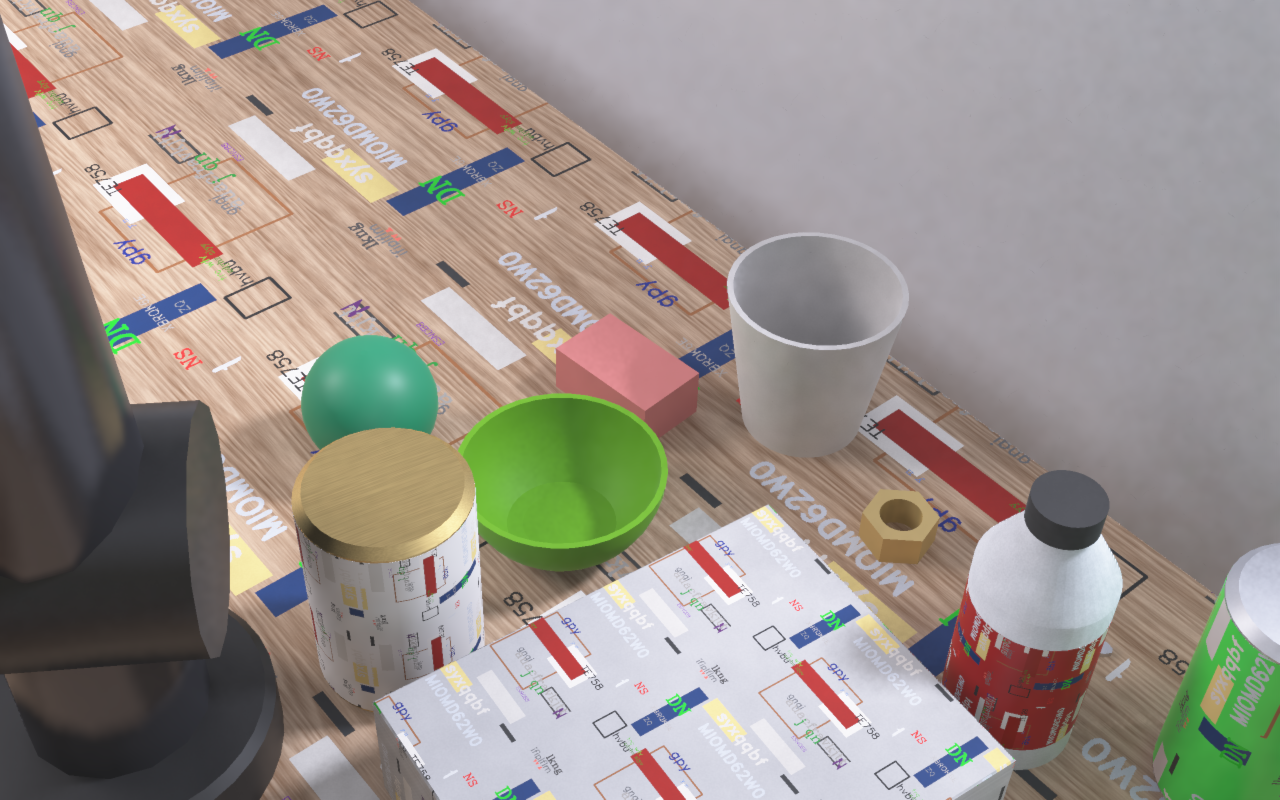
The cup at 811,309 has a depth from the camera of 85.3cm.
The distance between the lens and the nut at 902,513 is 80.1cm.
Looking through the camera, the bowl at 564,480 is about 81.4cm away.
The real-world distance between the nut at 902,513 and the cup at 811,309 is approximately 12.1cm.
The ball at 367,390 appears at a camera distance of 77.6cm.
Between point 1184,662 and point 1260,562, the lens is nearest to point 1260,562.
